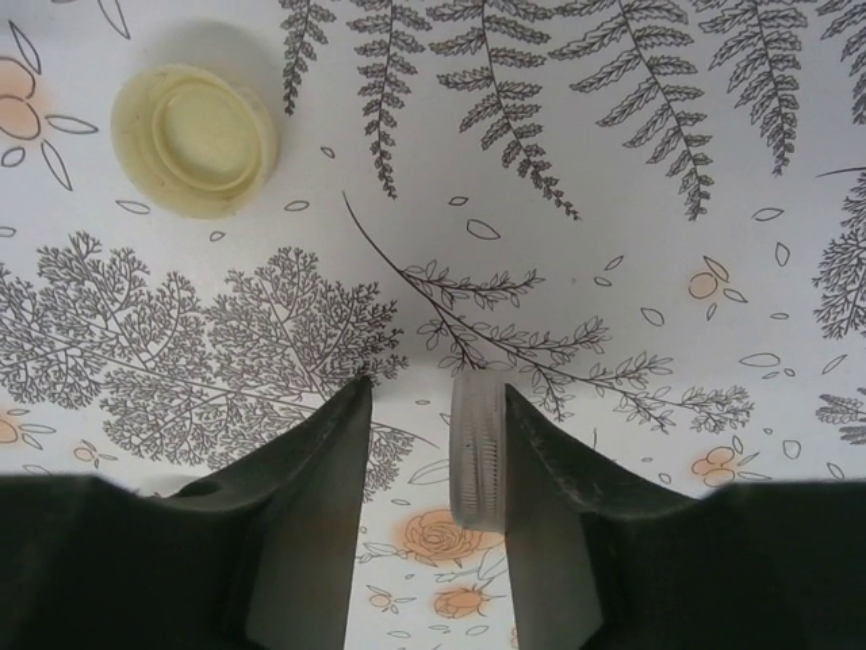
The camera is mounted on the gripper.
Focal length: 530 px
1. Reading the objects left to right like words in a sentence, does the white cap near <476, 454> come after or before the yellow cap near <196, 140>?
after
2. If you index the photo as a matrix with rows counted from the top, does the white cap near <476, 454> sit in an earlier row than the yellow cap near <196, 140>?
no
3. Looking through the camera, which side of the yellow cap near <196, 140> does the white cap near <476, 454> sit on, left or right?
right
